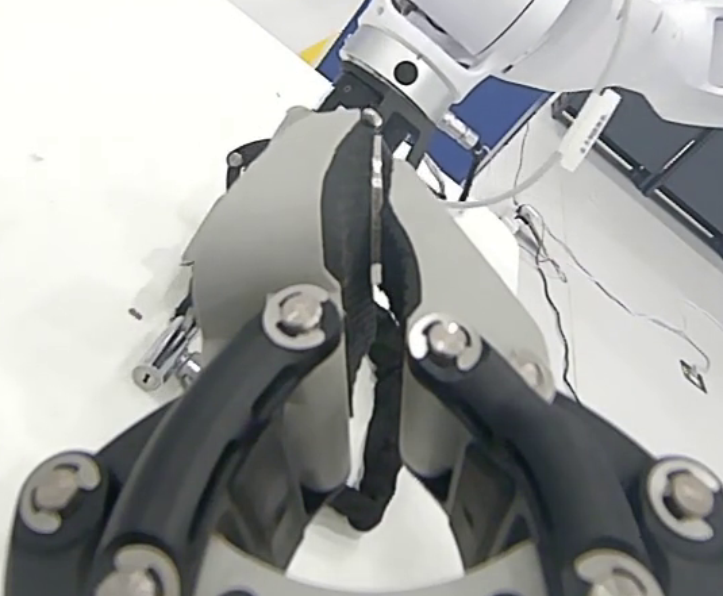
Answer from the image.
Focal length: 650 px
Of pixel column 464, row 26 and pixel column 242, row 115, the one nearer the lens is pixel column 464, row 26.
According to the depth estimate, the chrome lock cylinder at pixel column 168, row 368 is 0.38 m from the camera.
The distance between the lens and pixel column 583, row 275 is 2.69 m.
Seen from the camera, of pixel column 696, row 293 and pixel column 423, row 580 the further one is pixel column 696, row 293.
